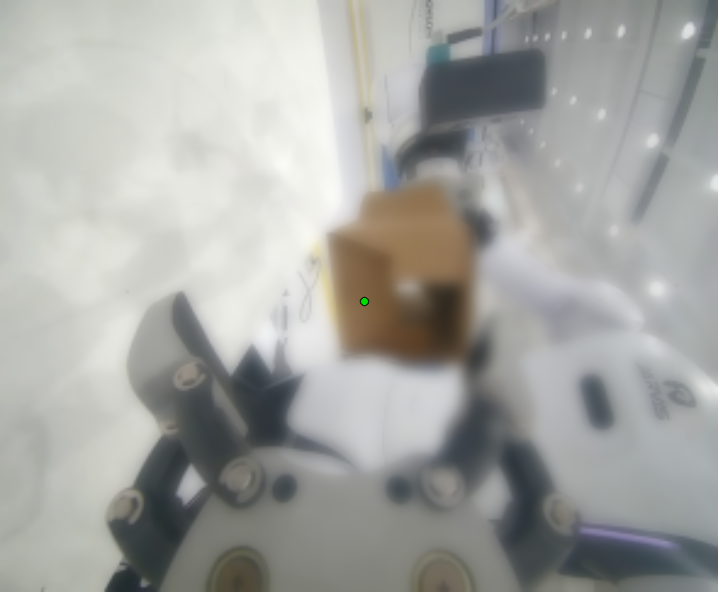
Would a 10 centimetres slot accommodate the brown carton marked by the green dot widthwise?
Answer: Yep.
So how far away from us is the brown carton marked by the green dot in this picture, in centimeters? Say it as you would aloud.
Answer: Seventeen centimetres.
